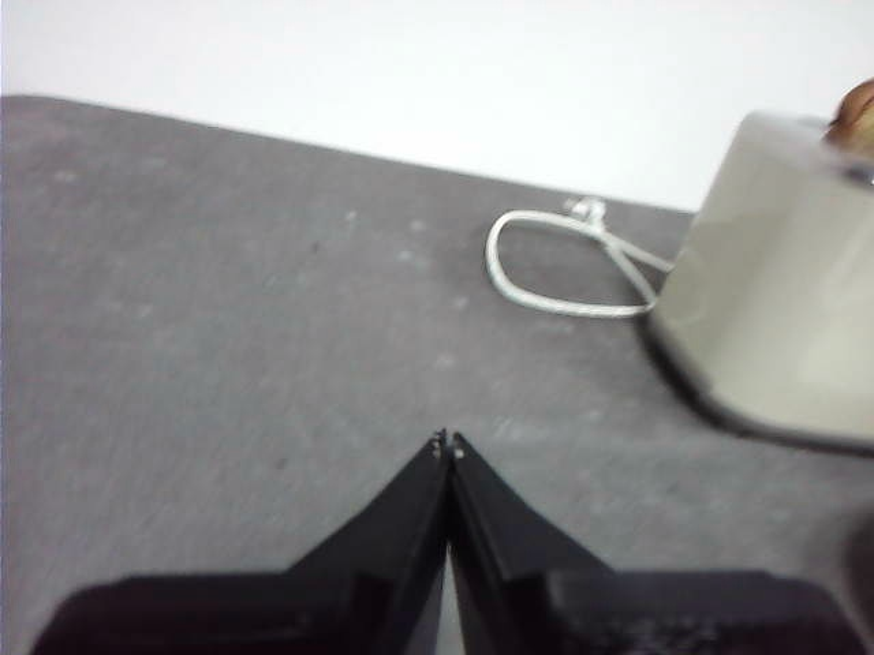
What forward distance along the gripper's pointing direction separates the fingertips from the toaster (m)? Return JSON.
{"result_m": 0.235}
